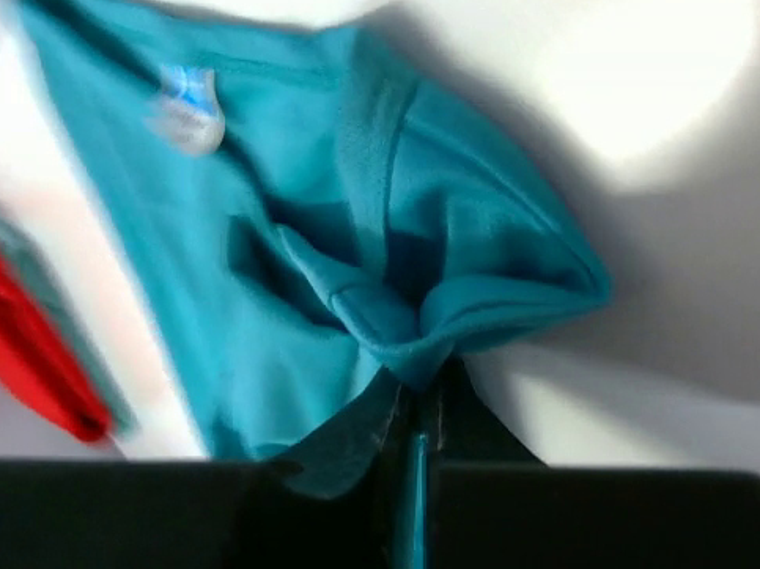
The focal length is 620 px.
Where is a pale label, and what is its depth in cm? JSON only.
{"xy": [189, 109], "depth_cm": 17.8}
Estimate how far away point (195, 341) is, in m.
0.255
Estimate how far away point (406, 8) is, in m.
0.122
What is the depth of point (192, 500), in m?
0.032
